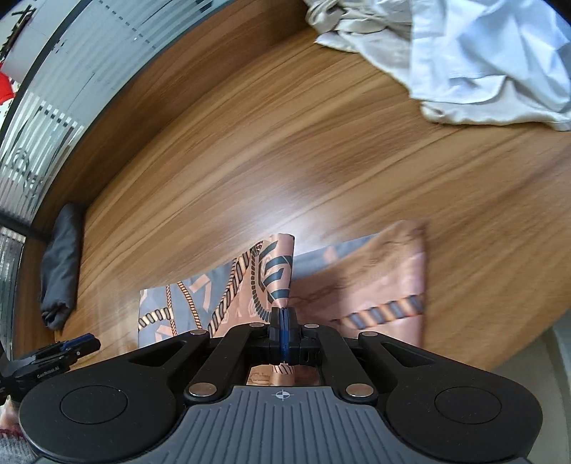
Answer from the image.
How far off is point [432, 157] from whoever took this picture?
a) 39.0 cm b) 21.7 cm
b)
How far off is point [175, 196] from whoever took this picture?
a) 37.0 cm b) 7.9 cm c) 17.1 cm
a)
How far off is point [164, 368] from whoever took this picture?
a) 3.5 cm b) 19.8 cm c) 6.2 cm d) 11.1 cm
c)
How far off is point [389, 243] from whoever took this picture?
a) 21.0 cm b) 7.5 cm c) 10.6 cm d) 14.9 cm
a)
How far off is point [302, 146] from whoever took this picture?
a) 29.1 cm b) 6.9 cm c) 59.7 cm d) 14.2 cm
a)
